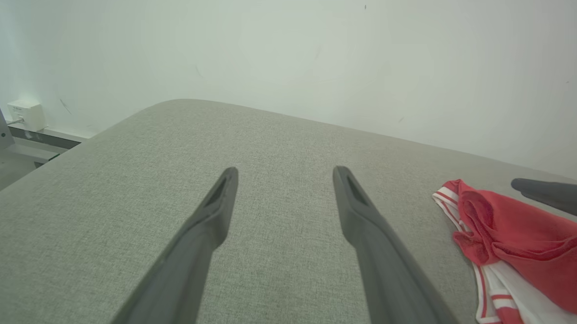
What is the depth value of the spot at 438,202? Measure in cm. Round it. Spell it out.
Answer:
Thirty-one centimetres
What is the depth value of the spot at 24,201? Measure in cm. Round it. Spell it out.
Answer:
Twenty-two centimetres
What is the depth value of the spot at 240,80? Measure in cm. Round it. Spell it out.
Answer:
Sixty-five centimetres
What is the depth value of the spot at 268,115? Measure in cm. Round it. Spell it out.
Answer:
Forty-eight centimetres
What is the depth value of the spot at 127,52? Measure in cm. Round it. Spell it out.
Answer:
Sixty-three centimetres
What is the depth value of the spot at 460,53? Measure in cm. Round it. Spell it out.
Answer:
Fifty-eight centimetres
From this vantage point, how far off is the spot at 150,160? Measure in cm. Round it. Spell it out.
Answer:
Thirty centimetres
